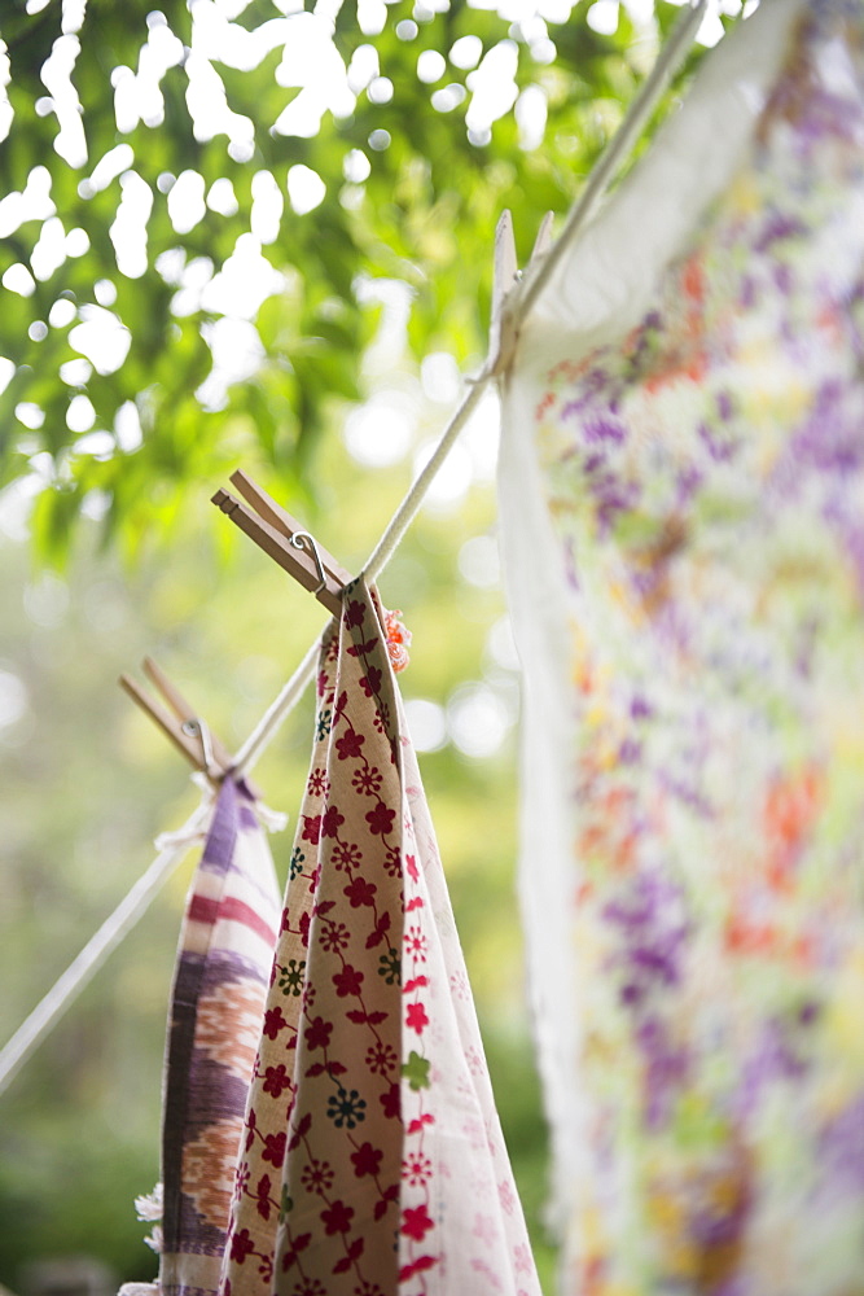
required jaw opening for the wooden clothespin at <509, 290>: 1.2 centimeters
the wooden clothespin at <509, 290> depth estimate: 60.4 centimeters
